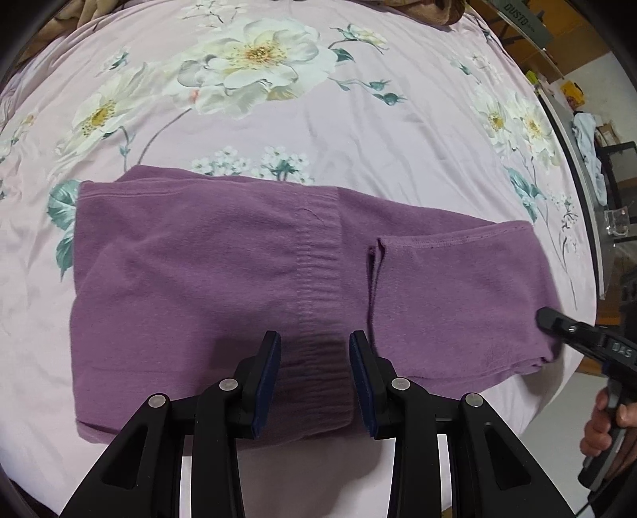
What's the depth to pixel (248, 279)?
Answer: ~0.145 m
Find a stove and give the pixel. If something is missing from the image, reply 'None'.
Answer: None
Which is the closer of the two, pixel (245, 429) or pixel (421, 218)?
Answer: pixel (245, 429)
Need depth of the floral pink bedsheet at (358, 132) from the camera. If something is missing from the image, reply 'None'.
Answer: ~0.215 m
